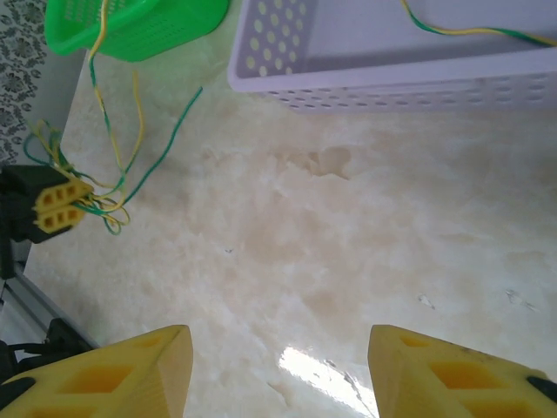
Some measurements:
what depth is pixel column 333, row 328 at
26.1 centimetres.
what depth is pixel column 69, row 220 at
30.5 centimetres.
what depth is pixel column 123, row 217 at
44.1 centimetres.
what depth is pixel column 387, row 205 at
25.3 centimetres.
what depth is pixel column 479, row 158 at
22.3 centimetres.
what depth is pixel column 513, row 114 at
21.6 centimetres.
